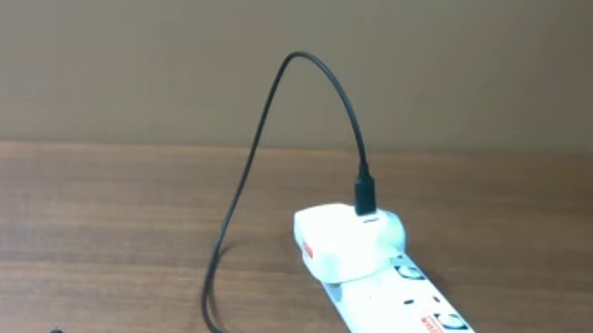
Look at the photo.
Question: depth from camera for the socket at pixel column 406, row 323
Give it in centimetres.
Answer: Somewhere near 33.5 centimetres.

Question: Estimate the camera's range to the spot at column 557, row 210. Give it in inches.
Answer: 20.2 inches.

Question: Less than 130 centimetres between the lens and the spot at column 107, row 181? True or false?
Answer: True

